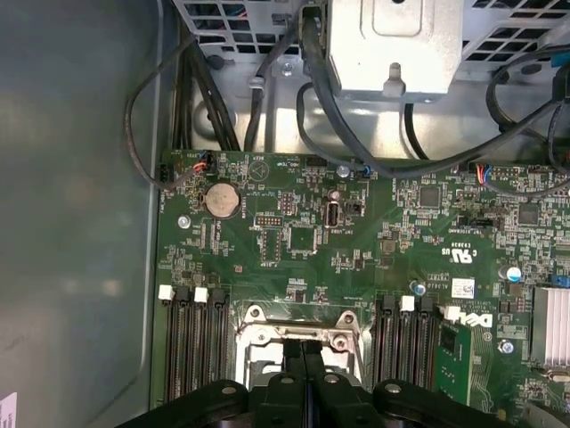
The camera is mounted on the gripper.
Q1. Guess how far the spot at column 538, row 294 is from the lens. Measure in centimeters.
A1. The depth is 20.1 centimeters.

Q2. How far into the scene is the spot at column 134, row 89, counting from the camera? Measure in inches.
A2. 7.2 inches, roughly.

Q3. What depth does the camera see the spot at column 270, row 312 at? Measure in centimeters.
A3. Depth: 21.3 centimeters.

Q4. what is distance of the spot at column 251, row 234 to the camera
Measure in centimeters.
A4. The camera is 21.4 centimeters from the spot at column 251, row 234.

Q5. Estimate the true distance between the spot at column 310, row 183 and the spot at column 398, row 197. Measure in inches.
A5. Around 2.1 inches, point to point.

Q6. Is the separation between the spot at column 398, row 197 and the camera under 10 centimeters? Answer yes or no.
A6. No.

